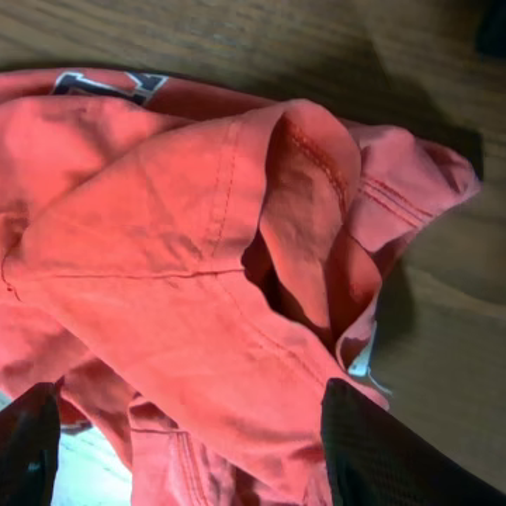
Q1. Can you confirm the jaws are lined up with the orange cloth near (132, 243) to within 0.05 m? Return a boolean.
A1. true

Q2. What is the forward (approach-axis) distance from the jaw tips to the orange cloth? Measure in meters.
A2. 0.106 m

